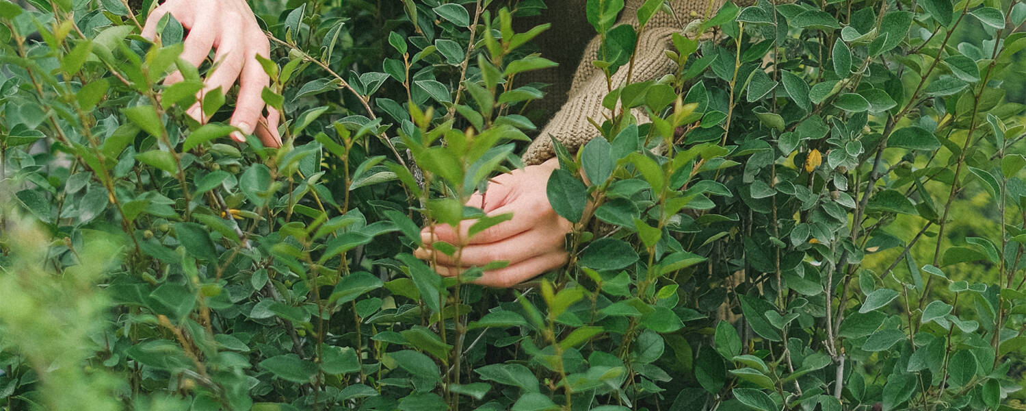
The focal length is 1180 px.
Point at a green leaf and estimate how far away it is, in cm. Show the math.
Location: (510, 375)
Endpoints: (476, 368), (537, 381)
Apparent size = √((537 - 476)² + (381 - 368)²) = 62 px
True size ≈ 5.5 cm
Depth = focal length × true size / apparent size = 1180 × 5.5 / 62 = 104.7 cm
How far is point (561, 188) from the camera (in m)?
1.078
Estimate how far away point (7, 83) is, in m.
1.158
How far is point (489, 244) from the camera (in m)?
1.168
